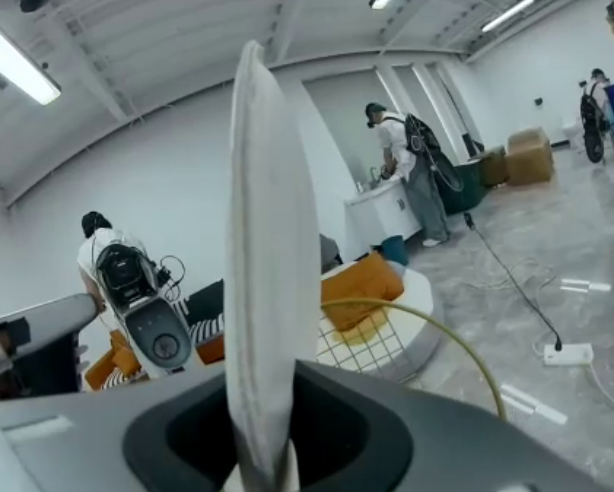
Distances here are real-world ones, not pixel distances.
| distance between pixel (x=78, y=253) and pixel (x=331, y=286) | 279 cm |
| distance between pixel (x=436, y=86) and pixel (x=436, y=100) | 26 cm |
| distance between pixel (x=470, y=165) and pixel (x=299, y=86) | 256 cm |
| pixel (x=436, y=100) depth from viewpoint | 340 cm |
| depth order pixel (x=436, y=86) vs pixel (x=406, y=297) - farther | pixel (x=436, y=86) |
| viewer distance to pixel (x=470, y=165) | 275 cm |
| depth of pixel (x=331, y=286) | 147 cm |
